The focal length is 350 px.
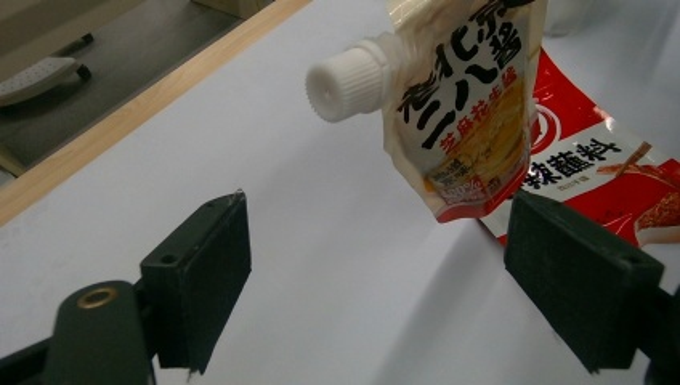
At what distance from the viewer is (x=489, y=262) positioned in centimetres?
25.0

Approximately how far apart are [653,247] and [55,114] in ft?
6.267

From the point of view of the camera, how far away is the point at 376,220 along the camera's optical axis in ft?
0.927

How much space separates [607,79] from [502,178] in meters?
0.262

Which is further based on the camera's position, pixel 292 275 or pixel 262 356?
pixel 292 275

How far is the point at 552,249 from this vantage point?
80 mm

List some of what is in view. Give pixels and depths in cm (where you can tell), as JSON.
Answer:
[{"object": "pouch", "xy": [465, 121], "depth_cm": 14.7}, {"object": "white screw cap", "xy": [345, 79]}]

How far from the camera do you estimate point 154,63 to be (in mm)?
1586

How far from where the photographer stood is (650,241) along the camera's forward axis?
0.791ft

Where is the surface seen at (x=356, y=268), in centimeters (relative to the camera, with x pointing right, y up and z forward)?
(1.4, -5.8, 26.1)

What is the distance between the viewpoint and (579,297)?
73 millimetres

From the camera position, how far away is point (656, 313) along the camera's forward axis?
6.1cm

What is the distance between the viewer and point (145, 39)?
5.644 feet

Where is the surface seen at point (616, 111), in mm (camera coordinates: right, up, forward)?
(253, 73, 314)

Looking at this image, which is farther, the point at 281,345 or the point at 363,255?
the point at 363,255

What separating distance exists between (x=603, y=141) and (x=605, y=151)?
13 mm

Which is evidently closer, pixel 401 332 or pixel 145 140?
pixel 401 332

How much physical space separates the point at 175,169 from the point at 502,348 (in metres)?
0.320
